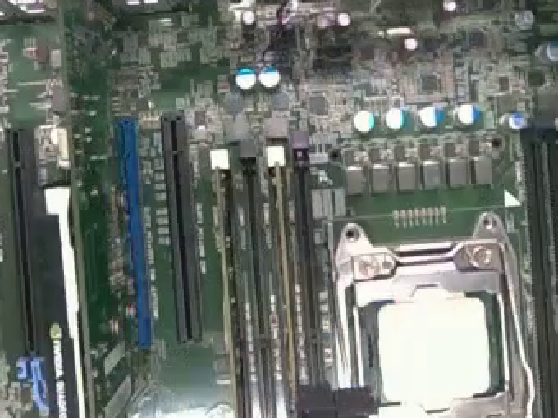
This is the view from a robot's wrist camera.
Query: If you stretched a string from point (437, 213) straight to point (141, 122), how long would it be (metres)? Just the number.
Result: 0.123
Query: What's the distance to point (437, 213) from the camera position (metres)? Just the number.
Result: 0.262
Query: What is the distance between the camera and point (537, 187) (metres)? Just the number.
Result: 0.262
